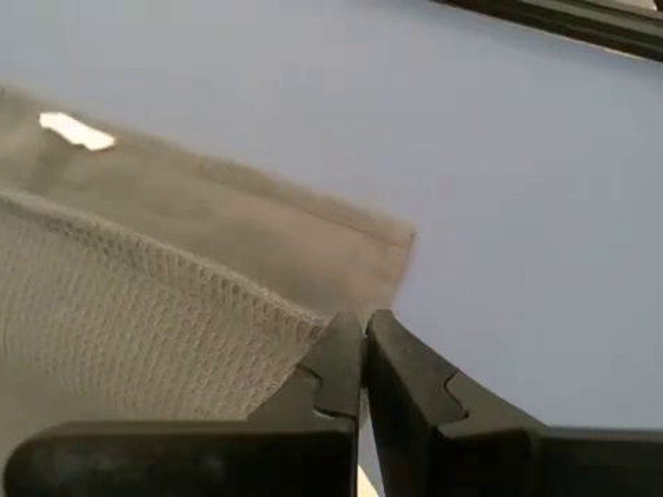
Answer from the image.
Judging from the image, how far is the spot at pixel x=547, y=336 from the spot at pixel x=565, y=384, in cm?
It comes to 2.7 centimeters.
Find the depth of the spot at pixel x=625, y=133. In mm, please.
291 millimeters or so.
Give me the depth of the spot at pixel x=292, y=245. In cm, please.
Somewhere near 27.8 centimeters.
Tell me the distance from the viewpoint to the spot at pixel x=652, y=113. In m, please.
Depth: 0.294 meters.
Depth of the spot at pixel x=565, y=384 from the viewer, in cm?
About 24.8 centimeters from the camera.
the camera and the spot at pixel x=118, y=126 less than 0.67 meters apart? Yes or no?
yes
